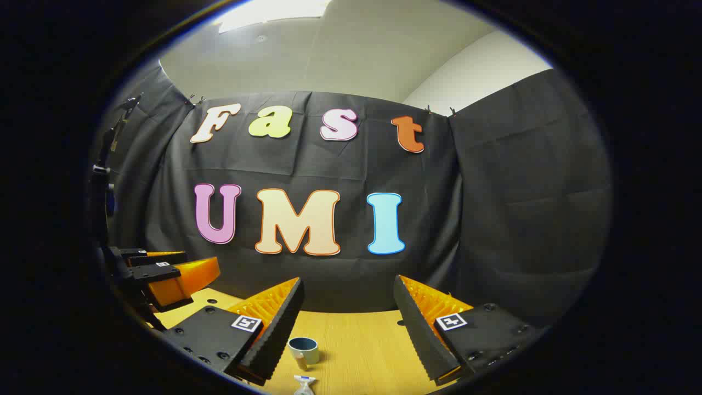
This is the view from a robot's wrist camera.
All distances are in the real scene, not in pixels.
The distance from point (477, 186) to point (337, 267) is 82.2 centimetres.
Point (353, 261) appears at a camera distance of 69.2 centimetres.
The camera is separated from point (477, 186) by 74.6 centimetres.
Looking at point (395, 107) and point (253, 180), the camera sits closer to point (253, 180).
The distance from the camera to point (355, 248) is 70.9 centimetres.
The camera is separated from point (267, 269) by 64.0 centimetres.
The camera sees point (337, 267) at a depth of 67.8 centimetres.
